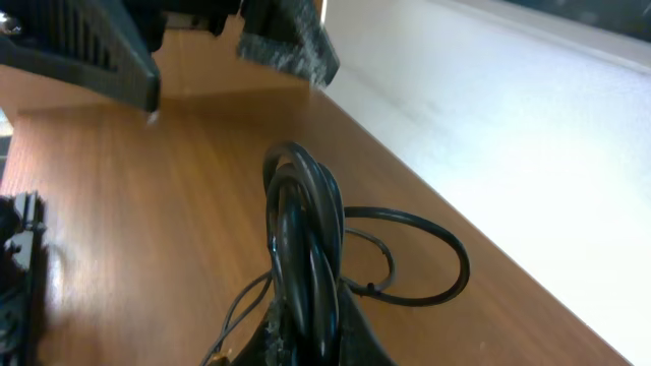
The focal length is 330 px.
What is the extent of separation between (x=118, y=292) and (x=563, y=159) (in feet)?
2.314

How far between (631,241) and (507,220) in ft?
0.605

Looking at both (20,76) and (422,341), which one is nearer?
(422,341)

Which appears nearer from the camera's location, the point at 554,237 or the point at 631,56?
the point at 631,56

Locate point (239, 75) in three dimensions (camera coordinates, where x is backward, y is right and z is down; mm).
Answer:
(-1005, -254, -322)

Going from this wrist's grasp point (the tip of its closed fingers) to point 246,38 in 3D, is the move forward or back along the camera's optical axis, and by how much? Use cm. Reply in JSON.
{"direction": "forward", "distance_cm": 10.3}

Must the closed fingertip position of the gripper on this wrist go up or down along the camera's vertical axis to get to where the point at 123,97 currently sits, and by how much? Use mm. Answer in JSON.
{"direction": "up", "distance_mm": 62}

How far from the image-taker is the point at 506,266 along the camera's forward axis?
2.033 ft

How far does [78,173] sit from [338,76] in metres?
0.723

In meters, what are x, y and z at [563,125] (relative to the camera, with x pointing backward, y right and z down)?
(-0.512, 0.375, -0.088)

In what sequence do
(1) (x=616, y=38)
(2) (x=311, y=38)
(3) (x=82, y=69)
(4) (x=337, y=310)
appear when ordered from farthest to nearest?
(1) (x=616, y=38)
(2) (x=311, y=38)
(3) (x=82, y=69)
(4) (x=337, y=310)

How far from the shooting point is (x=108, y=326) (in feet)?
1.416

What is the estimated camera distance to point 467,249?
0.641m

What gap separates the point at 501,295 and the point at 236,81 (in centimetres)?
88.3

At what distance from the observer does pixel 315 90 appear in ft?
3.672

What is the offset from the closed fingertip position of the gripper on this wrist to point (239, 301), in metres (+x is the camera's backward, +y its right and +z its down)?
(-0.393, -0.123, 0.143)

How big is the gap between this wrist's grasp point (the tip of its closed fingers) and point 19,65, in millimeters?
132

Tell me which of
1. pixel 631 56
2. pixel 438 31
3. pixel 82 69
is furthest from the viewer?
pixel 438 31

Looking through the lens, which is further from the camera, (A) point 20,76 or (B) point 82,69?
(A) point 20,76

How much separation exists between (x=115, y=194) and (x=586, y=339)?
2.777 feet

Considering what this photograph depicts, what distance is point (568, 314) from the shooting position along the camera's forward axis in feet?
1.820

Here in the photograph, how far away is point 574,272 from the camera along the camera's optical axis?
0.543 m

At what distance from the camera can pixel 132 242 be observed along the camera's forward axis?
538mm

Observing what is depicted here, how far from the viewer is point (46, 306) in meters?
0.441

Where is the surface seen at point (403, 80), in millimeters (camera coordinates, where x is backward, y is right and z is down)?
(-789, 192, -241)

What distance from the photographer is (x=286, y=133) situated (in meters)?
0.877

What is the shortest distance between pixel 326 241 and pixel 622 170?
0.562 m
